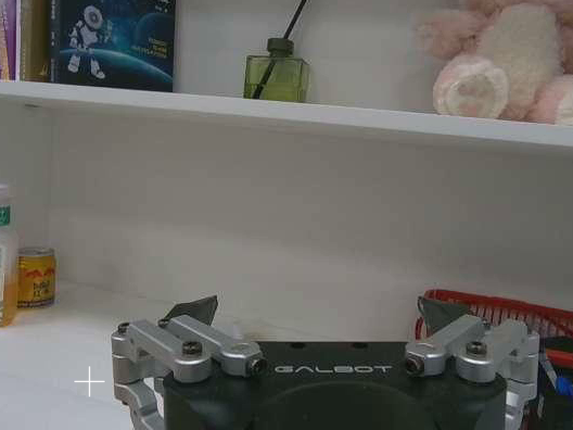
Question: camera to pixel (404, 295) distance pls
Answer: 26.2 in

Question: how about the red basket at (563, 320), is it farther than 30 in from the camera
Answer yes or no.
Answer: no

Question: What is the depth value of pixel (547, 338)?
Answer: 23.0 in

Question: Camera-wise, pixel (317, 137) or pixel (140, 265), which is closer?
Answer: pixel (317, 137)

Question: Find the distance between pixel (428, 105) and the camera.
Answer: 24.4 in

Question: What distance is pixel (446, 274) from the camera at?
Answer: 25.3 in

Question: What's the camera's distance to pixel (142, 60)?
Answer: 26.3 in

